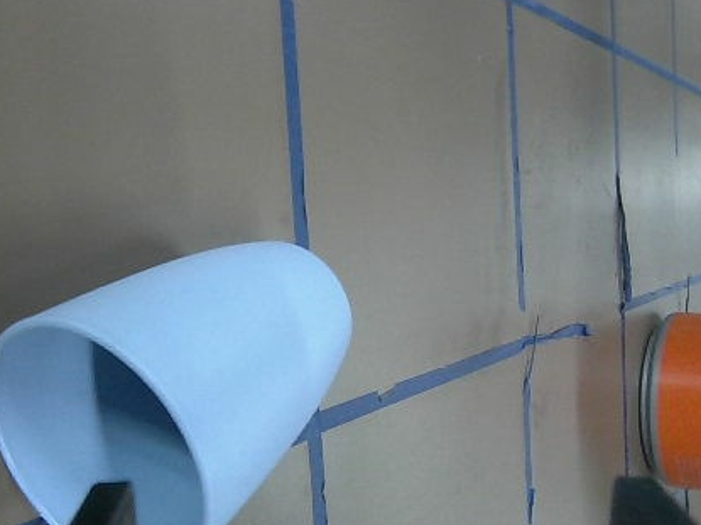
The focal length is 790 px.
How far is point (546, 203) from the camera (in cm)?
57.8
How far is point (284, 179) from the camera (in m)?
0.338
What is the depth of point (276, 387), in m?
0.222
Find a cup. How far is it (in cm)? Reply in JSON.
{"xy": [173, 380], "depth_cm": 19.0}
